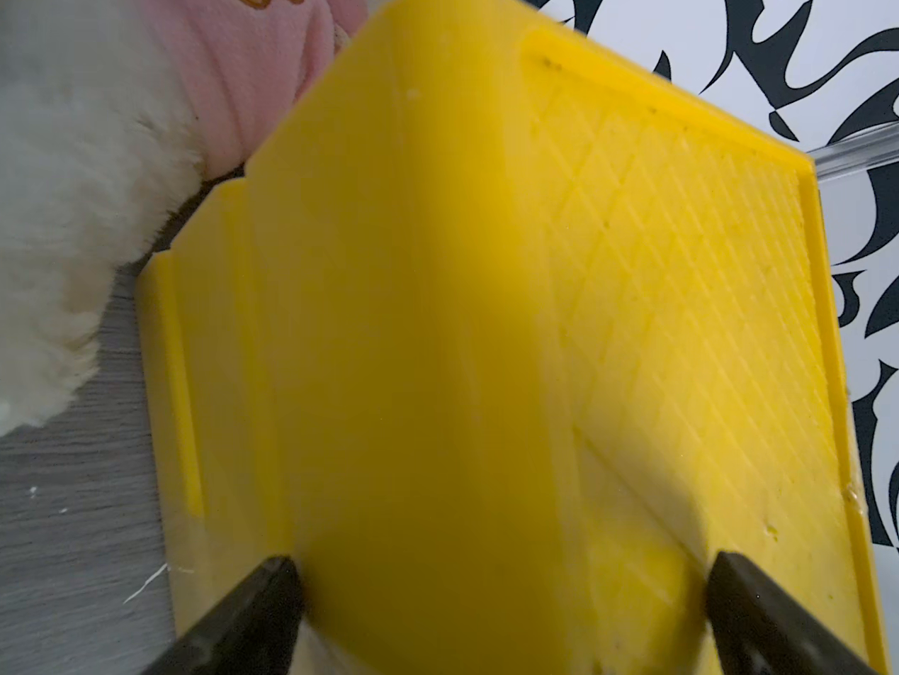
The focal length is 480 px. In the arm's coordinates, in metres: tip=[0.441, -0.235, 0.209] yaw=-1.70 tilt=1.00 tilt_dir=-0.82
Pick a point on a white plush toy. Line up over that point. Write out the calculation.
White plush toy: at (144, 28)
Going straight down, the gripper lands at: (495, 583)
Gap right in the picture ≈ -0.063 m
Gap up in the picture ≈ 0.153 m
Picture right, in the arm's axes = (cos(yaw), sin(yaw)) = (cos(-1.70), sin(-1.70)) = (-0.129, -0.992)
Picture up, in the arm's axes = (-sin(yaw), cos(yaw)) = (0.992, -0.129)
Move = gap right × picture right + gap up × picture up = -0.063 × (-0.129, -0.992) + 0.153 × (0.992, -0.129) = (0.160, 0.043) m
Target = tip + move = (0.441, -0.235) + (0.160, 0.043) = (0.601, -0.192) m
Distance to move = √(0.160² + 0.043²) = 0.166 m
Lined up already (within 0.02 m)? 0.166 ≥ 0.02, so no
